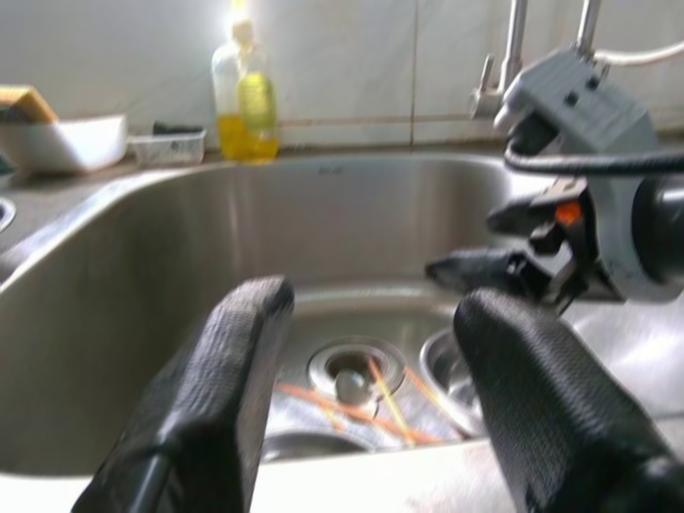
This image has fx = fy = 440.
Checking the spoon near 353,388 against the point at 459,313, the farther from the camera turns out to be the spoon near 353,388.
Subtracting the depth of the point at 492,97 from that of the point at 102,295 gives -0.16 m.
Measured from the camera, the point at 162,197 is 0.46 m away.
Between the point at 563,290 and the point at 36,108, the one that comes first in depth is the point at 563,290.
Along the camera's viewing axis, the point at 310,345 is 0.53 m out.
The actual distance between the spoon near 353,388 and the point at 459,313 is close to 0.36 m.
